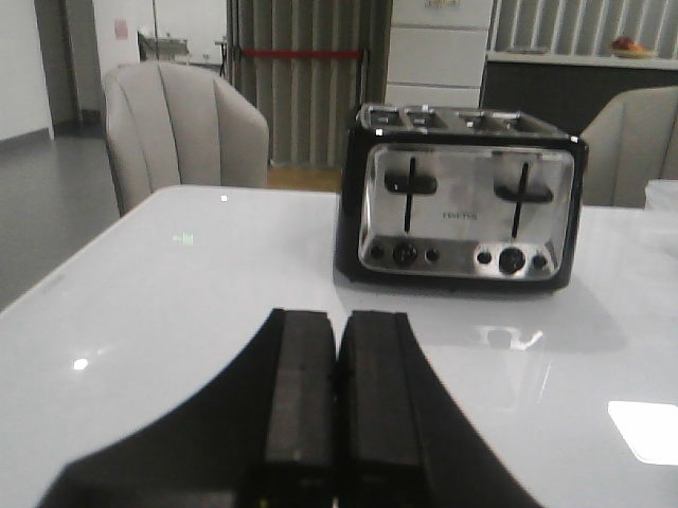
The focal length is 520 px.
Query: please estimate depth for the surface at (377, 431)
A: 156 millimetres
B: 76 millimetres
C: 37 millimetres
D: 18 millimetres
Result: B
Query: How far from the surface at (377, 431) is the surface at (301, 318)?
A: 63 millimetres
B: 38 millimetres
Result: B
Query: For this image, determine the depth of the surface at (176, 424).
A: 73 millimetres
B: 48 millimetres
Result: A
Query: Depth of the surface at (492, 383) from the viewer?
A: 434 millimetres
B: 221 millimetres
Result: A
